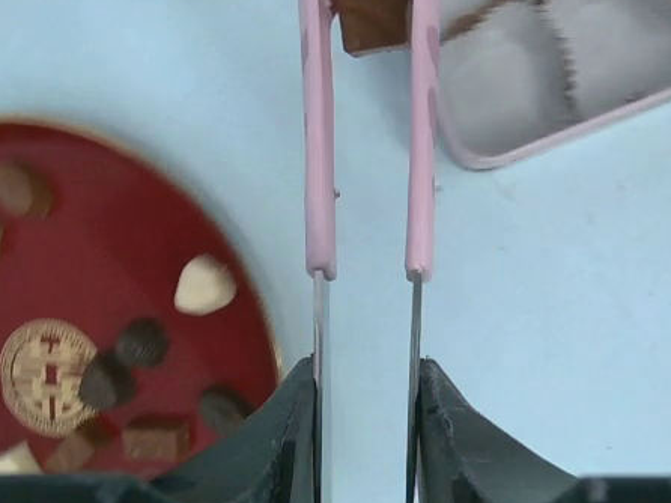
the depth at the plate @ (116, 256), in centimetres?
~34.7 centimetres
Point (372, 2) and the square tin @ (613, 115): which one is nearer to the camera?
point (372, 2)
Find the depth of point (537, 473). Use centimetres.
~7.3 centimetres
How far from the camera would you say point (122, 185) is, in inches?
~13.4 inches
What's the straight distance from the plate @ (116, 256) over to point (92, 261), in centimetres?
~1.5 centimetres
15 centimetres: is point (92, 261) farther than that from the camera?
yes
